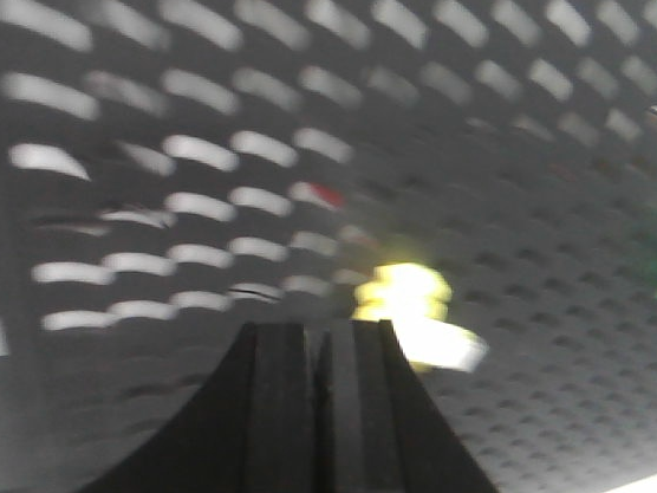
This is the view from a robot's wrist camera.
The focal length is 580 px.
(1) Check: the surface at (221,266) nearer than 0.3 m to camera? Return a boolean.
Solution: true
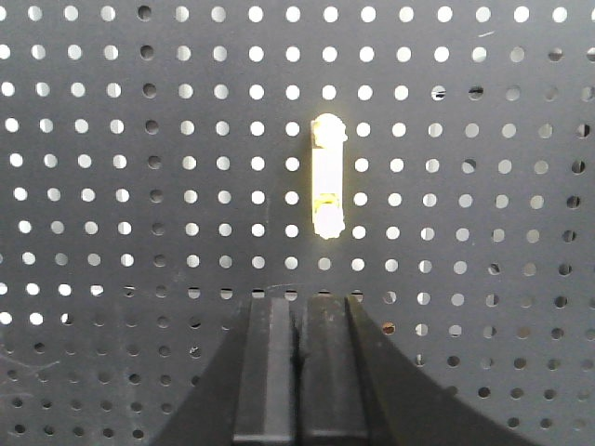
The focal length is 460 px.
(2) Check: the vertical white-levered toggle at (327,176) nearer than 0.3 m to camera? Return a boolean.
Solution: true
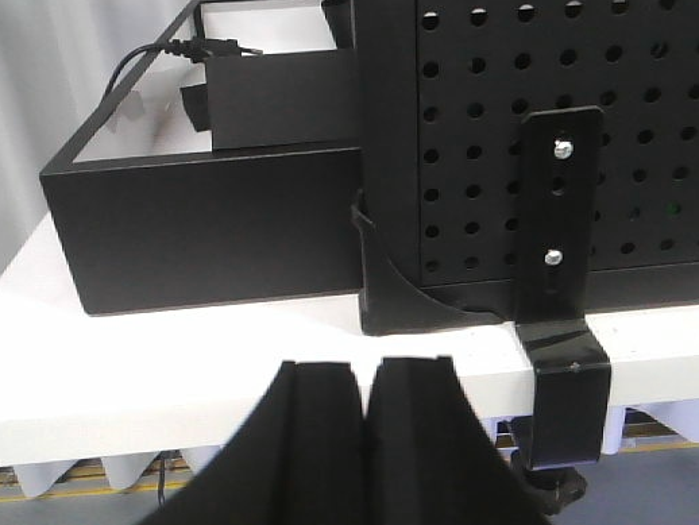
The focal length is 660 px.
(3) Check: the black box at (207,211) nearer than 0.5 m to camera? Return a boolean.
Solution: true
